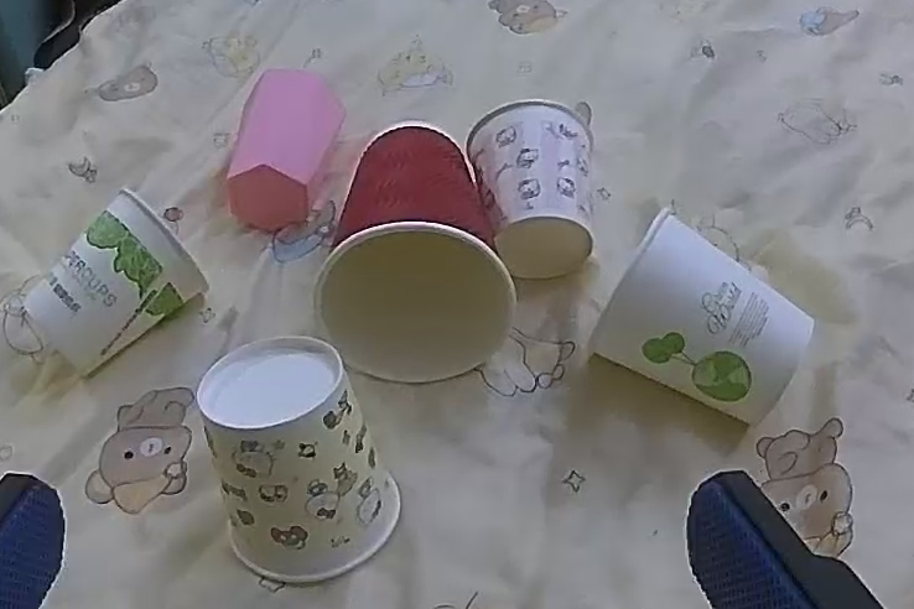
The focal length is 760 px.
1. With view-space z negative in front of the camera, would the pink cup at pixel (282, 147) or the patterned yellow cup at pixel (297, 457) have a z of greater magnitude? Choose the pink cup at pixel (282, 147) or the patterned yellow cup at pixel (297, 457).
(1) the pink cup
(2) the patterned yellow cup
(1) the pink cup
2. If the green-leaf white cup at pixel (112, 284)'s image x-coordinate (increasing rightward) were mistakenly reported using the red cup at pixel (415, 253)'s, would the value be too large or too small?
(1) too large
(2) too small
(1) too large
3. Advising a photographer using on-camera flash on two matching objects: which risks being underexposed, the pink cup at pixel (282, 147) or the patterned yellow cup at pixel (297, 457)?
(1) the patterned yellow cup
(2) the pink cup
(2) the pink cup
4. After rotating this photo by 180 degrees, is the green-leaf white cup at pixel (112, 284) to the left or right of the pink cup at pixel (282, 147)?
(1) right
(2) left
(1) right
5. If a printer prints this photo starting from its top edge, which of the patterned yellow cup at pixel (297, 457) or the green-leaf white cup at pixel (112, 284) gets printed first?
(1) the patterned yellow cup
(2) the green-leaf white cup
(2) the green-leaf white cup
